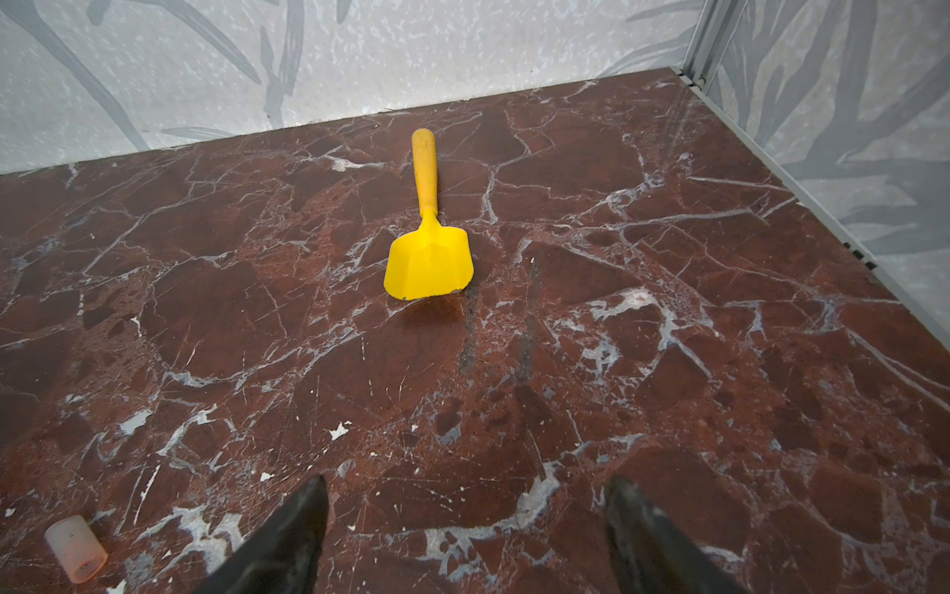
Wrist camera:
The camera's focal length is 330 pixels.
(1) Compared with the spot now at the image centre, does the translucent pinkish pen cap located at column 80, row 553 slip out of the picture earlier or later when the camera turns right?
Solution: earlier
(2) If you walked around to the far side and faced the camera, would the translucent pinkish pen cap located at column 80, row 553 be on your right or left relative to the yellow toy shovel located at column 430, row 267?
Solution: right
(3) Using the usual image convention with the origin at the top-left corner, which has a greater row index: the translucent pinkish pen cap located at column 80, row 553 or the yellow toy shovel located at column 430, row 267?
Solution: the translucent pinkish pen cap
